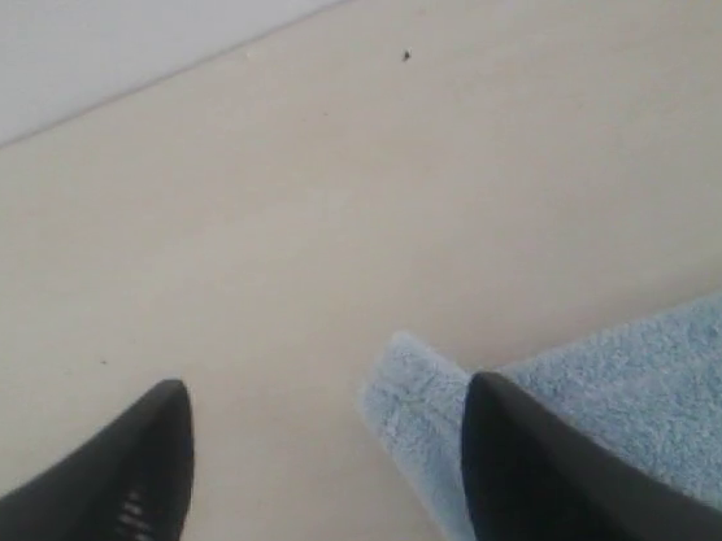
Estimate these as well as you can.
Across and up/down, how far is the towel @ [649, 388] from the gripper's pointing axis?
right: 10.9 centimeters, down: 3.9 centimeters
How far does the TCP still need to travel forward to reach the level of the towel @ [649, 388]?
about 9.2 centimeters
